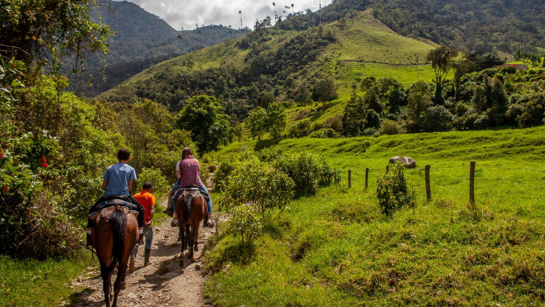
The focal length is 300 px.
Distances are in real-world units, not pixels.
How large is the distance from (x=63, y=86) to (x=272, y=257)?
11.9 metres

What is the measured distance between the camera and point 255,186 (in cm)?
1066

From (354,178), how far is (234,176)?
13.2 meters

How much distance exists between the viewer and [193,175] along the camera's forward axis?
1003 cm

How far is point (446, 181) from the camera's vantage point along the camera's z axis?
1869 cm

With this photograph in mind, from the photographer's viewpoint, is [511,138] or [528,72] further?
[528,72]

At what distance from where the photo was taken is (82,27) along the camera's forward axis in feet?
32.7

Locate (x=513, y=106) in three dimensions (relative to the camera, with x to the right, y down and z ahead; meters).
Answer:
(35.12, -6.90, 40.65)

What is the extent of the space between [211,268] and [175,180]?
17.0 meters

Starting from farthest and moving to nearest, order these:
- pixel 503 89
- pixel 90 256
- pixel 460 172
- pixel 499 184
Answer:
pixel 503 89
pixel 460 172
pixel 499 184
pixel 90 256

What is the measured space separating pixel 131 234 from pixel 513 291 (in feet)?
25.8

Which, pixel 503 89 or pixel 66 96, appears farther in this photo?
pixel 503 89

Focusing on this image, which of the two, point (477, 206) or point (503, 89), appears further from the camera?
point (503, 89)

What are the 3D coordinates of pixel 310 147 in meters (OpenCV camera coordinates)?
(6.30, -0.92, 47.89)

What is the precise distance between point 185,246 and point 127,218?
3.15 m

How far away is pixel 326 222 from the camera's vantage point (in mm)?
10850

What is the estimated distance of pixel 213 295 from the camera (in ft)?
22.9

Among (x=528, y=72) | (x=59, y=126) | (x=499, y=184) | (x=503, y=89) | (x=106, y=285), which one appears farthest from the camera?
(x=528, y=72)

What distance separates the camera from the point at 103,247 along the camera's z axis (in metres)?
6.28

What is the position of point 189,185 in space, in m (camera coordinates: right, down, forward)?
(-2.69, 1.04, 9.98)

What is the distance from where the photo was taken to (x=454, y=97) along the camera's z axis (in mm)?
62293

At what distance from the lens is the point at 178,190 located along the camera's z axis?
32.6 feet

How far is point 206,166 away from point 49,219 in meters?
20.0
